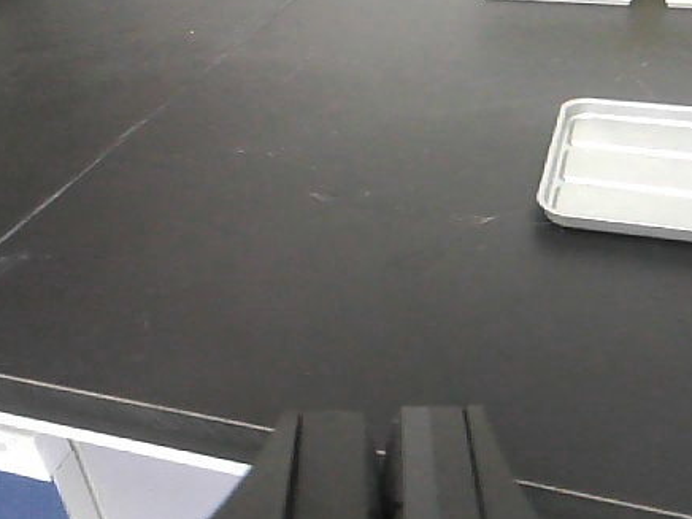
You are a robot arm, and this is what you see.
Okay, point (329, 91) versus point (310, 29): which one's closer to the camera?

The nearer one is point (329, 91).

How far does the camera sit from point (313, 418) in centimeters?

It's 11.3 cm away.

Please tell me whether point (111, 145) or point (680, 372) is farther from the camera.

My answer is point (111, 145).

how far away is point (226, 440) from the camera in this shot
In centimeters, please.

Depth: 30.9 cm.

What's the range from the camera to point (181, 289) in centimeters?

Roughly 37.4 cm from the viewpoint.

